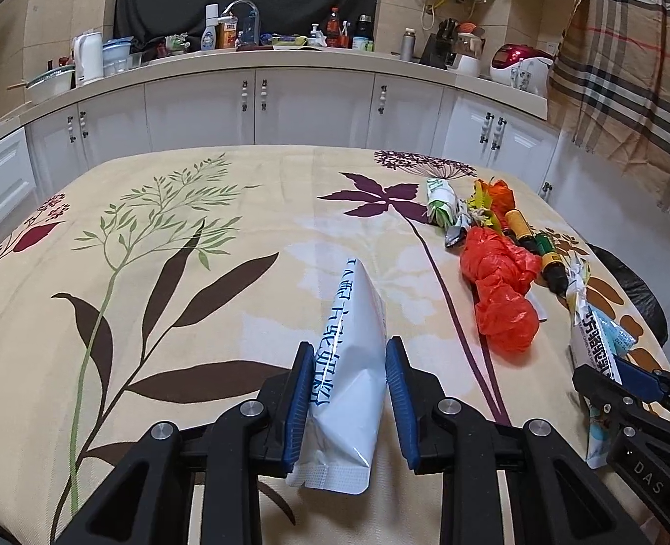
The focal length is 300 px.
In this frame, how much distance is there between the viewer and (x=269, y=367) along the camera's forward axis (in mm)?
152

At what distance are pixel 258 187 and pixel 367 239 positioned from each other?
143 millimetres

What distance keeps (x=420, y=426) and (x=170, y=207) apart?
299mm

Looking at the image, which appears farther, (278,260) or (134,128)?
(134,128)

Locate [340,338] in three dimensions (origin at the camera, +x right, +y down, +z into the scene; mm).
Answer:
(2, 25, 115)

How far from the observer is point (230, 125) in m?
0.991

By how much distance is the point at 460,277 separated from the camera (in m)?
0.225

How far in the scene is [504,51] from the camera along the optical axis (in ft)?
2.829

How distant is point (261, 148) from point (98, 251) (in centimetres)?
29.7

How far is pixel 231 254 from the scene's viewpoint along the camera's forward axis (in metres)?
0.222

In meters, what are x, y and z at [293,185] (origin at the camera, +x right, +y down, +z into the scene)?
(-0.046, -0.097, 0.326)

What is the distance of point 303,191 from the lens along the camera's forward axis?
1.029ft

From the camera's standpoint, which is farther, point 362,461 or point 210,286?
point 210,286

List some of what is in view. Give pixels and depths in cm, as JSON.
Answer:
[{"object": "white pouch", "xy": [346, 378], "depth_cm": 10.7}, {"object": "table", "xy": [99, 363], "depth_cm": 13.4}]

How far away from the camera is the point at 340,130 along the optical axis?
108.7 cm

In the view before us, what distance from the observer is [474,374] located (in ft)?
0.513

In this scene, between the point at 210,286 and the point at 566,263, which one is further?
the point at 566,263

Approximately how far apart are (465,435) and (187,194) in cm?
33.2
